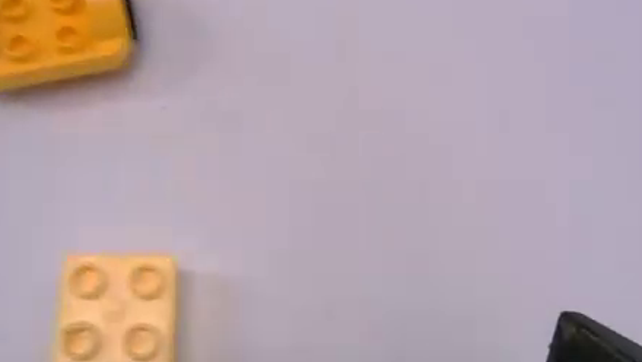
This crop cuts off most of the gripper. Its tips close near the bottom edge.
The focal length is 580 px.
Quick check: fingertips to the brick at 114,353, along the approach axis, how far?
Options: 1.5 inches | 5.9 inches | 3.0 inches
1.5 inches
Is the brick at 114,353 within 1.1 inches of the gripper's line of approach?
Options: Yes | No
No
